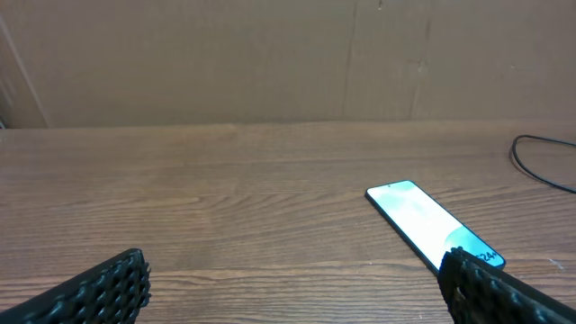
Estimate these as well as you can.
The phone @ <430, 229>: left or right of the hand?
right
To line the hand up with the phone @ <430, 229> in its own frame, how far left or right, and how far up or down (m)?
0.163 metres right, 0.144 metres down
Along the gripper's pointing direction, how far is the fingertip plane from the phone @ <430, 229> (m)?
0.196 metres
